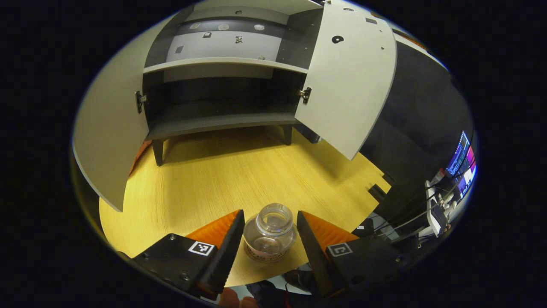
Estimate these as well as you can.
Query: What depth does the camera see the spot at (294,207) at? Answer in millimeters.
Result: That's 319 mm.
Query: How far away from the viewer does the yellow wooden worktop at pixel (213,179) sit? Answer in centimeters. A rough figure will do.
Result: The yellow wooden worktop at pixel (213,179) sits about 35 cm away.
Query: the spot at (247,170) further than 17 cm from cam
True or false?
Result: true
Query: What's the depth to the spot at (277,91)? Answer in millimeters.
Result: Around 528 mm.
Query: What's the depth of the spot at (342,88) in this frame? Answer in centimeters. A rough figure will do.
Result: The depth is 26 cm.
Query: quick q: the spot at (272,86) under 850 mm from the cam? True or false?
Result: true
